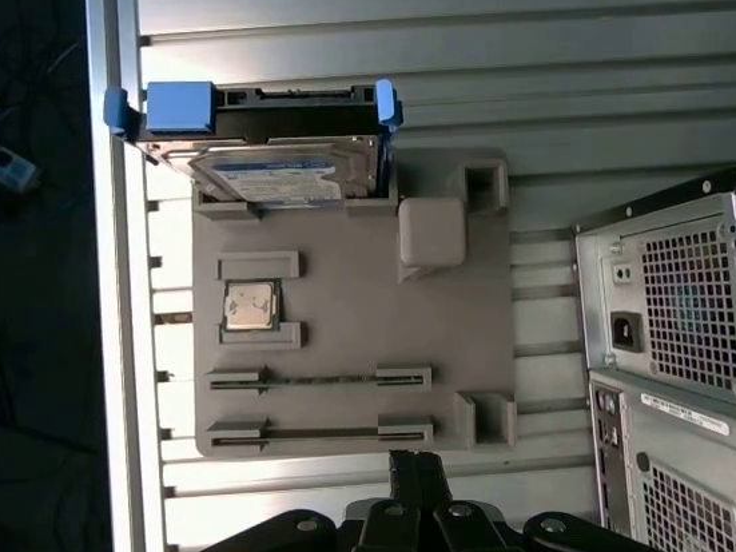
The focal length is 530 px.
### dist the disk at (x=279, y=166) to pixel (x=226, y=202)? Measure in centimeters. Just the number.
8.9

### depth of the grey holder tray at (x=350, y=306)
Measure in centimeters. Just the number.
36.3

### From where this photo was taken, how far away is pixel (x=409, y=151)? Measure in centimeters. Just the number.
36.9

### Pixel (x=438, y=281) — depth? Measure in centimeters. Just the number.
36.4

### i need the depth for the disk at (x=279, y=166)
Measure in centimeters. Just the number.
25.2

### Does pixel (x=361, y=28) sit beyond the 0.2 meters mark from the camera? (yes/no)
Yes.

